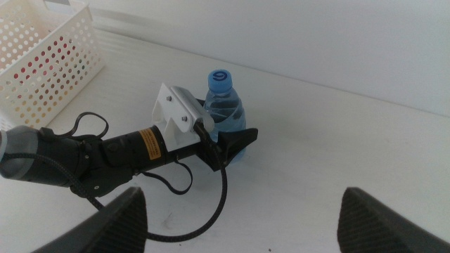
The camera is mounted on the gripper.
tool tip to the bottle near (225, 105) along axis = 31.0 cm.
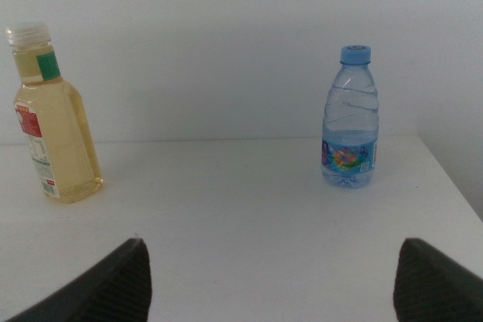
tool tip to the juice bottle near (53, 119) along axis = 33.6 cm.
